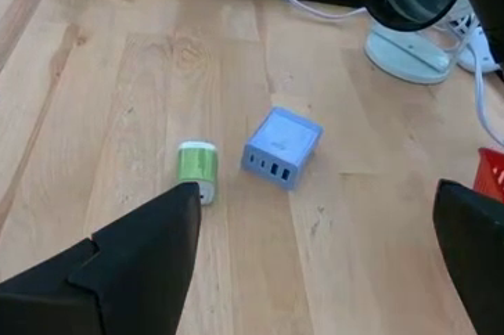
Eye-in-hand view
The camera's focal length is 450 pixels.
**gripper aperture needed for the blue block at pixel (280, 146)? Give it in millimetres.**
43 mm

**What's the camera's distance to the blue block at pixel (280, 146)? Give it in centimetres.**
33.2 cm

